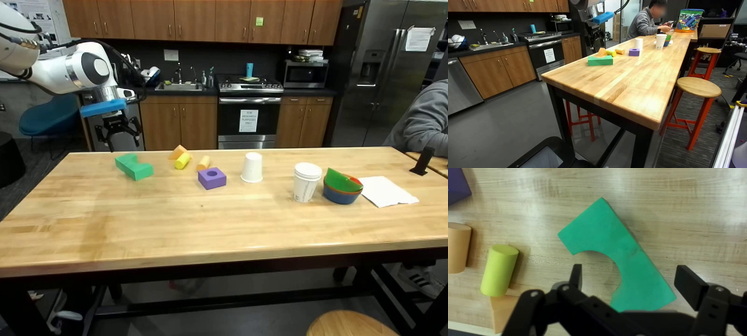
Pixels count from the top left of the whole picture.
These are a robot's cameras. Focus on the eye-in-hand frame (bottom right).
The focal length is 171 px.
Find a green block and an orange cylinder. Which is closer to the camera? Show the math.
Green block: pixel (632, 261), depth ≈ 21.2 cm
Orange cylinder: pixel (457, 247), depth ≈ 27.7 cm
Compare the depths: 21.2 < 27.7
Closer: green block
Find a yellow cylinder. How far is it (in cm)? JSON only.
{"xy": [499, 271], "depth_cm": 26.2}
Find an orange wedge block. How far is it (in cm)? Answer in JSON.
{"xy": [503, 310], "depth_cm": 26.1}
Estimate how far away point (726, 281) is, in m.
0.230
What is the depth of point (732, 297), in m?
0.112
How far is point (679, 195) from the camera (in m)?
0.223
